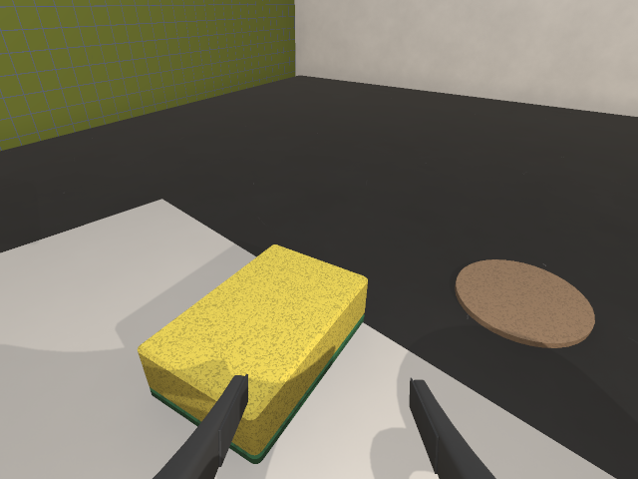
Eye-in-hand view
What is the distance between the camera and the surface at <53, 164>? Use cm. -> I'd estimate 47.0 centimeters.
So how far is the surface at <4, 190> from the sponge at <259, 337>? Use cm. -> Straight line: 38.1 centimeters.
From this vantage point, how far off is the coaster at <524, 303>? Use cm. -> Around 26.3 centimeters.
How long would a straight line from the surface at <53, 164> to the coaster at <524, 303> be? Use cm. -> It's about 51.9 centimeters.
